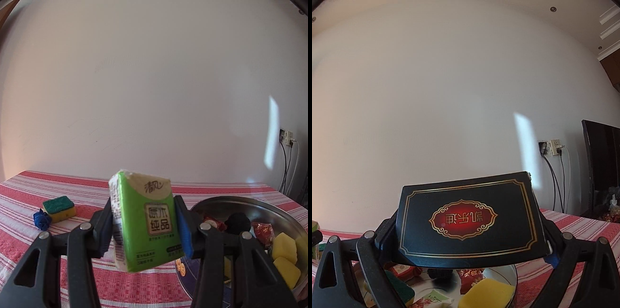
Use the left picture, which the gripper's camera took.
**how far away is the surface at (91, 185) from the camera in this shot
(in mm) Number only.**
476

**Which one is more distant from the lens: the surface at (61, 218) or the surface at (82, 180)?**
surface at (82, 180)

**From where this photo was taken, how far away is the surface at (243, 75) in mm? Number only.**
505

